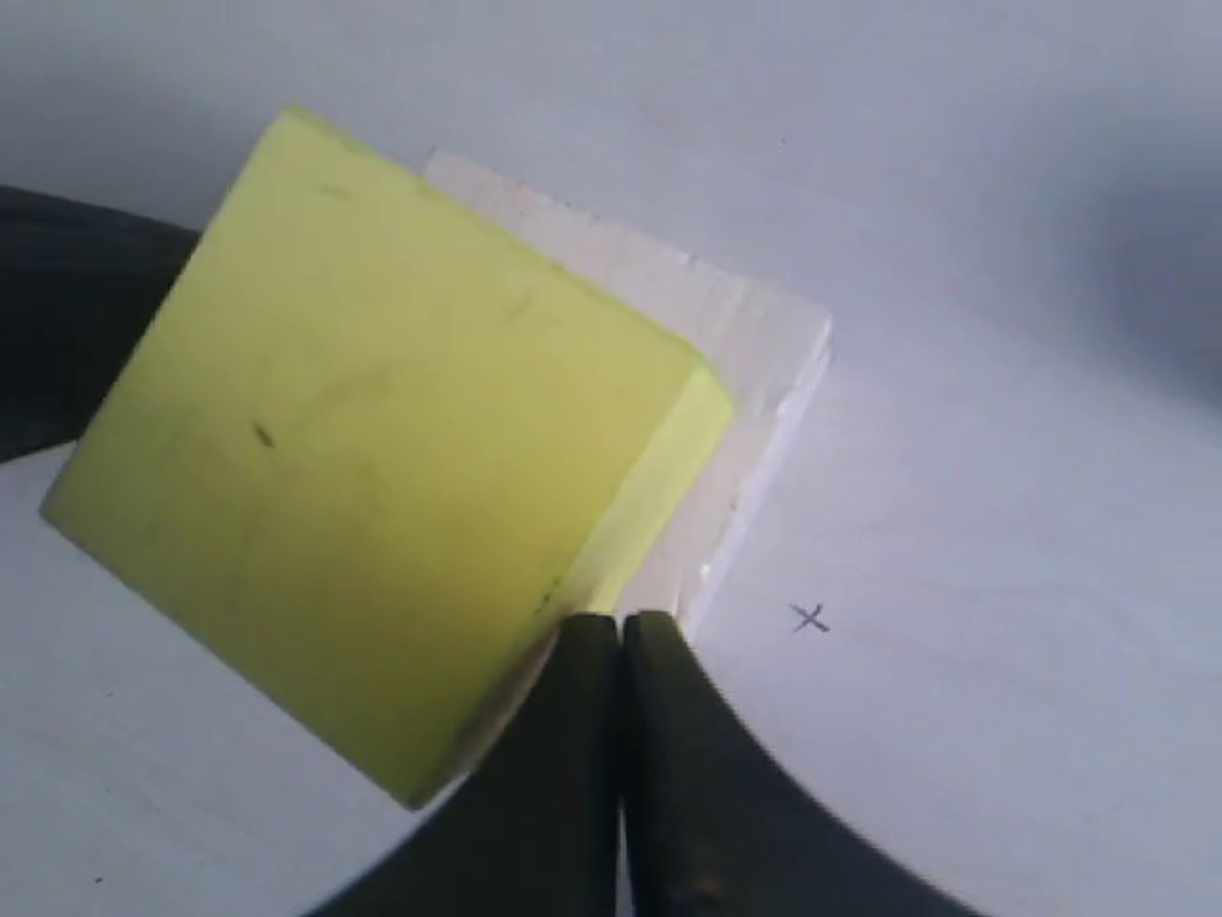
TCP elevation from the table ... 4.8 inches
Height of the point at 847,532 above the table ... 0.0 inches
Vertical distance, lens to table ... 9.4 inches
